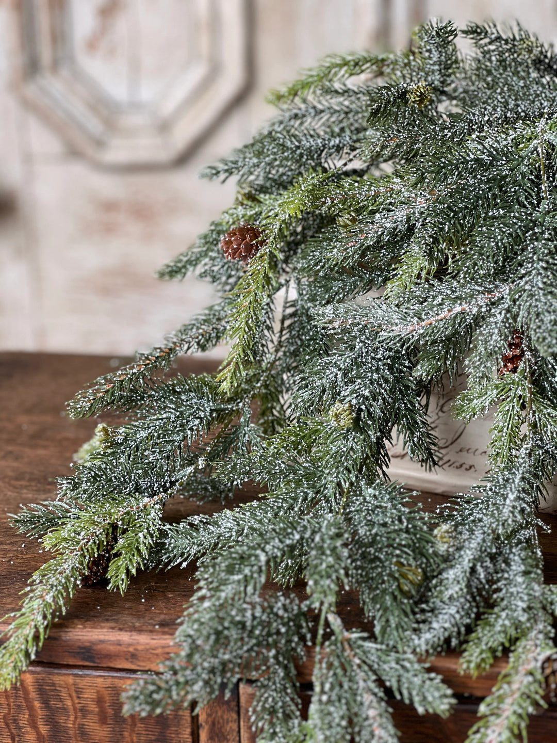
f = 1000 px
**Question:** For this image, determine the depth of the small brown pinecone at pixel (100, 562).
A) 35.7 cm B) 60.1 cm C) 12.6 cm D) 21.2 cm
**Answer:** B

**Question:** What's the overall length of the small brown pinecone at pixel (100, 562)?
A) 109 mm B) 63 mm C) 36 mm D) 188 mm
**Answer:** C

